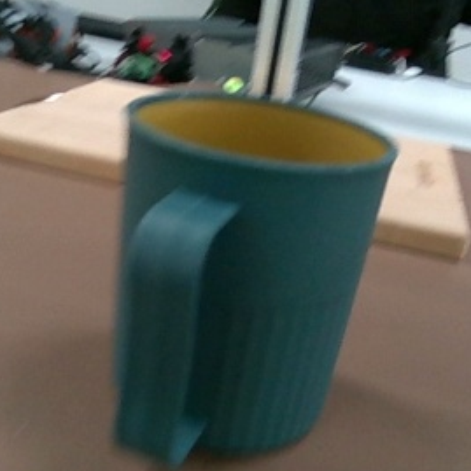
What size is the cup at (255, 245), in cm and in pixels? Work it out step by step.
Real size ≈ 11.9 cm
Edge pixels: (244, 454), (263, 99)
Apparent size = √((263 − 244)² + (454 − 99)²) = 356 px
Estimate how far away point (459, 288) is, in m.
0.36
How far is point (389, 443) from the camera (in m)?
0.23
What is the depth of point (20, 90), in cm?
65.3
